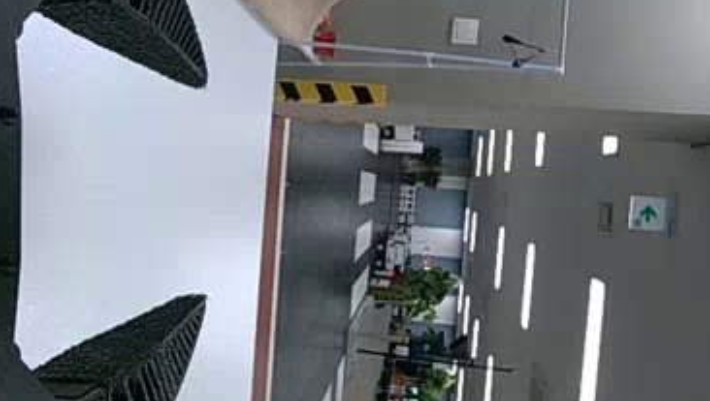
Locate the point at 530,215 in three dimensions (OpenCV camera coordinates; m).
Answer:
(2.751, 0.241, 6.461)

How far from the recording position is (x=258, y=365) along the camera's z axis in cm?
294.8

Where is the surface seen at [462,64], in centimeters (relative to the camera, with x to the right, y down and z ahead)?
(51.8, -65.3, 197.9)

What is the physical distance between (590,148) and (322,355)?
3745 mm

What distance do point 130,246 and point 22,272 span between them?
90mm

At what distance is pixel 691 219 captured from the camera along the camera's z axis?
2525mm

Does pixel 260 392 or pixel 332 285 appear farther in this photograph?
pixel 332 285

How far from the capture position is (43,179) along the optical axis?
0.258m

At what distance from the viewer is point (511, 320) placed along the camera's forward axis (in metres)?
7.253

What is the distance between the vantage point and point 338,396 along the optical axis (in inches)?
240.71

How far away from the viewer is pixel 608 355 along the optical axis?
3505mm

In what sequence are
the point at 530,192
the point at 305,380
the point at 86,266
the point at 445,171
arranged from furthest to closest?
1. the point at 445,171
2. the point at 530,192
3. the point at 305,380
4. the point at 86,266

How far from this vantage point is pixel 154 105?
352 mm

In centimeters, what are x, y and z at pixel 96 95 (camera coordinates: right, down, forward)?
(-17.7, -7.2, 29.1)

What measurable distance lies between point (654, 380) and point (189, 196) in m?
3.494

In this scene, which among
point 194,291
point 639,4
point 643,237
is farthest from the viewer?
point 643,237

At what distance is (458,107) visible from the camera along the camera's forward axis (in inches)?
82.68

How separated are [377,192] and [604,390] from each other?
5900 mm

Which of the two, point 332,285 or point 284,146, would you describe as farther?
point 332,285

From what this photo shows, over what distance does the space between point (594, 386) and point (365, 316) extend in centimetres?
482.1

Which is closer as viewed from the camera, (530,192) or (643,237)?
(643,237)

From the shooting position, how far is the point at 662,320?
2766 millimetres

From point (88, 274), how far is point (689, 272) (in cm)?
319.0
